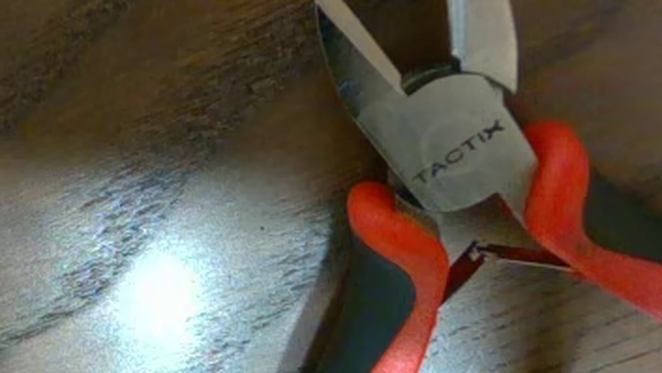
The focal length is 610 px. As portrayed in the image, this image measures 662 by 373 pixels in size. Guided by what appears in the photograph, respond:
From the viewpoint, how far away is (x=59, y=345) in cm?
8.1

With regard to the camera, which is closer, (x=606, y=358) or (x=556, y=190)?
(x=556, y=190)

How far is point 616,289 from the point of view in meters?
0.072

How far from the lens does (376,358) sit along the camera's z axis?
73 millimetres

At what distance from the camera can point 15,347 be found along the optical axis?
0.263 ft

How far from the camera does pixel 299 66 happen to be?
7.0cm

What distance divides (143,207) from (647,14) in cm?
6.1

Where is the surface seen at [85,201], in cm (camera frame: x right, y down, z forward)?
(-3.1, 0.2, 7.2)

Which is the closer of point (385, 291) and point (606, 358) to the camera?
point (385, 291)

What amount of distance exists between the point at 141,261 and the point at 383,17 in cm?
4.2

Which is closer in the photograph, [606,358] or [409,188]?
[409,188]

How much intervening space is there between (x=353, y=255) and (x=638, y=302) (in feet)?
0.105

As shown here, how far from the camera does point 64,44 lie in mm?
64

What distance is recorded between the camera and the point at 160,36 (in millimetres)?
66

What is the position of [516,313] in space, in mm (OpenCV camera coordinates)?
(25, 18, 89)

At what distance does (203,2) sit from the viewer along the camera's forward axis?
0.065 metres

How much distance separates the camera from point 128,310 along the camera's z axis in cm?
8.0

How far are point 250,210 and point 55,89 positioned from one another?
2.7 cm

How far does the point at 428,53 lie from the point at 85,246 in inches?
1.89

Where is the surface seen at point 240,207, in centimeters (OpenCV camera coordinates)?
(-1.1, 0.3, 7.6)
